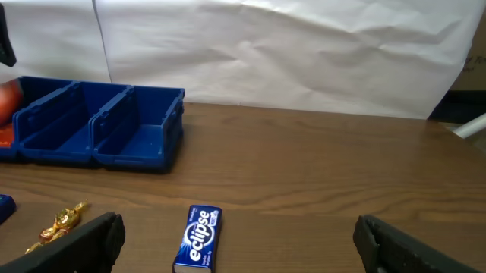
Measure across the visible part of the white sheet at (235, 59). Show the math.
True size ~ 80.6 cm
Opposite edges: (108, 59), (464, 59)
Apparent size = 464 - 108 = 356 px
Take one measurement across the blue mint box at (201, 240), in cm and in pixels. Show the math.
True size ~ 3.5 cm
Opposite edges: (183, 238), (217, 243)
Apparent size = sqrt((217 - 183)**2 + (243 - 238)**2) = 34 px
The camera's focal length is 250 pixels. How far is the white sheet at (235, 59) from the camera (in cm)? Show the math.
Depth = focal length * true size / apparent size = 250 * 80.6 / 356 = 56.6 cm
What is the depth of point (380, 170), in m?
0.42
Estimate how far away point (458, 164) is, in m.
0.46
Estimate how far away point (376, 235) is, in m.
0.08
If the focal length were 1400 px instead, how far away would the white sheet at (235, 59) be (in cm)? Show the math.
Depth = focal length * true size / apparent size = 1400 * 80.6 / 356 = 317.0 cm
